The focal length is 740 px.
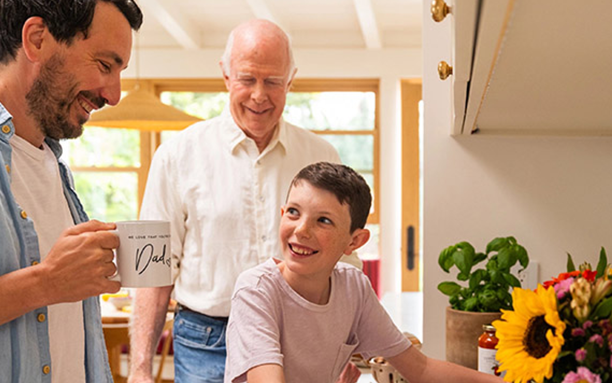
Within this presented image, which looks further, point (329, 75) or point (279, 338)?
point (329, 75)

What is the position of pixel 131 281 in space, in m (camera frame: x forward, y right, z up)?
(1.18, -0.28, -0.14)

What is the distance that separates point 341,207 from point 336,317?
0.71 feet

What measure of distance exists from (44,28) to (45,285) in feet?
1.48

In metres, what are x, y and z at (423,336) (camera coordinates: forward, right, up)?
(2.04, 0.32, -0.40)

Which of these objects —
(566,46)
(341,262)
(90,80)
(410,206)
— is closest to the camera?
(566,46)

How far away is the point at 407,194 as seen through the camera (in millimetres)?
6417

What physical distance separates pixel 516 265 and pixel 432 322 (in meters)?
0.27

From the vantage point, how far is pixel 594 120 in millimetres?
1662

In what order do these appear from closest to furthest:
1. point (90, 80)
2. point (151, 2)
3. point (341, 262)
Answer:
point (90, 80)
point (341, 262)
point (151, 2)

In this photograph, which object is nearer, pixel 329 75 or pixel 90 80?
pixel 90 80

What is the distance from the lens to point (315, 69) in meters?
6.52

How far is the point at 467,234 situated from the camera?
2.02 metres

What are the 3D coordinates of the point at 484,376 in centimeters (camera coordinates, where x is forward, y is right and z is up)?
(146, 36, -37)

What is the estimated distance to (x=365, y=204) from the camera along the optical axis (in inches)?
58.0

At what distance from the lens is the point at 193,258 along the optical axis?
1938 millimetres

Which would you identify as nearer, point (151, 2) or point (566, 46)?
point (566, 46)

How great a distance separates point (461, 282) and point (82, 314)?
3.46 ft

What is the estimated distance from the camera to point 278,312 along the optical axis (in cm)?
137

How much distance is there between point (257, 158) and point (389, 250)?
4.57 meters

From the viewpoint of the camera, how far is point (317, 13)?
242 inches

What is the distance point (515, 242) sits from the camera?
5.73 ft

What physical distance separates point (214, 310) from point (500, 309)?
2.30 ft
